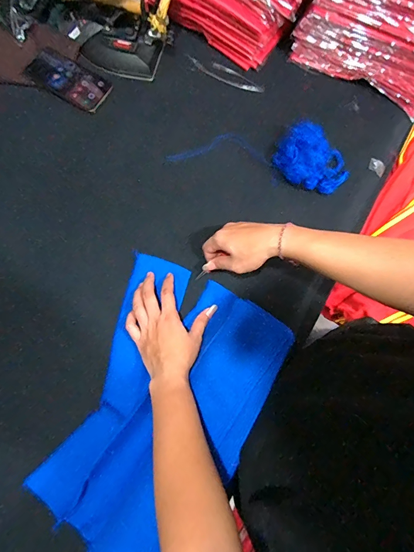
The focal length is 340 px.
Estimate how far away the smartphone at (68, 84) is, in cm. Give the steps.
Edge pixels: (33, 59), (104, 100)
Real size across the line of sight ≈ 16.4 cm
Size in the image = √((104 − 33)² + (100 − 59)²) = 82 px
Distance = focal length × real size ÷ size in the image = 340 × 16.4 ÷ 82 = 68.0 cm
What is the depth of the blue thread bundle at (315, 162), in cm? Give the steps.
Edge pixels: (285, 132), (336, 189)
Real size across the line of sight ≈ 13.4 cm
Size in the image = √((336 − 285)² + (189 − 132)²) = 76 px
Distance = focal length × real size ÷ size in the image = 340 × 13.4 ÷ 76 = 59.9 cm
